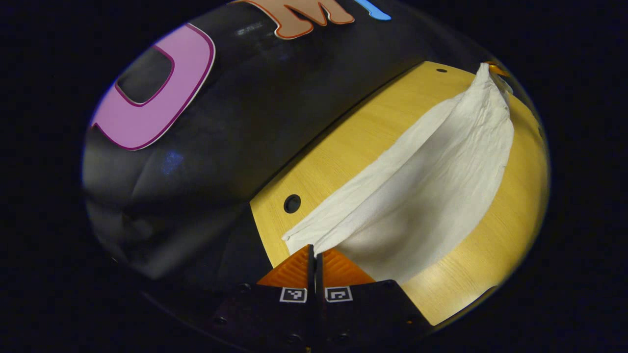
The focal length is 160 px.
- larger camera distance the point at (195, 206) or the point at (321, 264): The point at (195, 206).
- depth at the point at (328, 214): 291 mm.
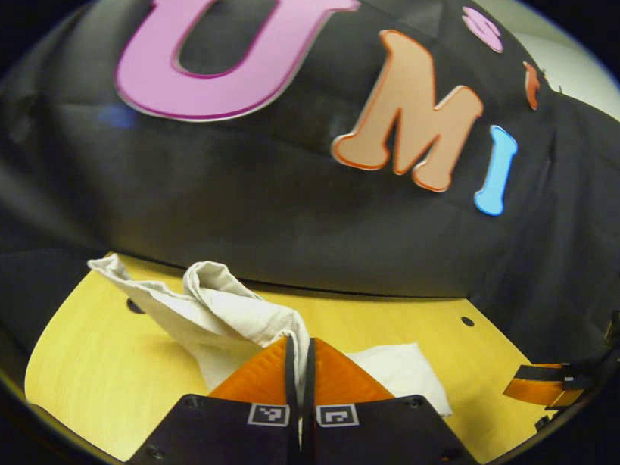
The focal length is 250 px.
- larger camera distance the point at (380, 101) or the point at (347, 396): The point at (380, 101).
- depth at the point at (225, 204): 348 mm.
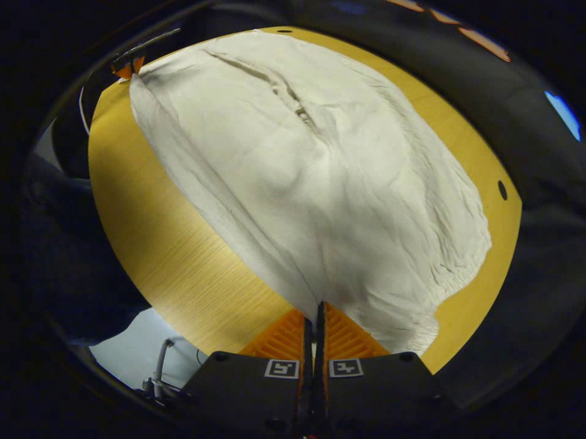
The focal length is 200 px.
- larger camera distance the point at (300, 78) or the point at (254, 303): The point at (300, 78).
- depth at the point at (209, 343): 135 mm.
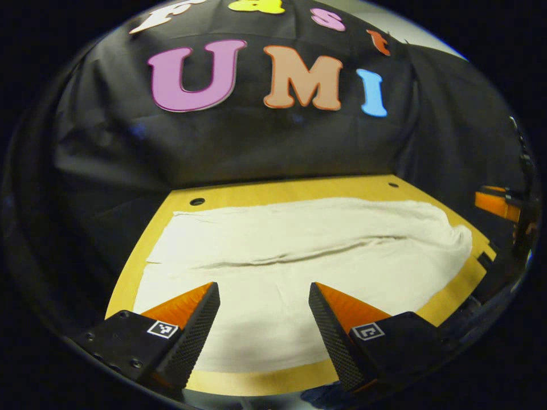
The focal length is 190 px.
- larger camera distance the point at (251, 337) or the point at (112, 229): The point at (112, 229).
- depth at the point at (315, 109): 492 mm.
